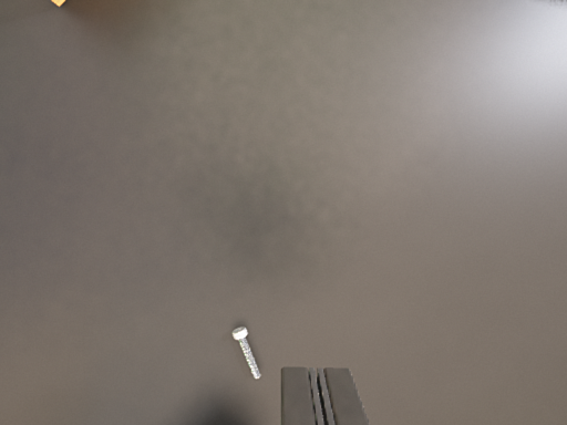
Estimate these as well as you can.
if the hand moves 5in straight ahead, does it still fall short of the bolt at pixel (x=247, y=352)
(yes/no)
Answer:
No.
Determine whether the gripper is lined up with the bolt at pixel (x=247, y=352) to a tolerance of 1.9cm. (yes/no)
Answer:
No.
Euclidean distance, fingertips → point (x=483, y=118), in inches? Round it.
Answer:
6
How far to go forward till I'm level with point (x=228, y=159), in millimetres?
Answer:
93
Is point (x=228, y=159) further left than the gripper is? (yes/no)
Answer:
Yes.
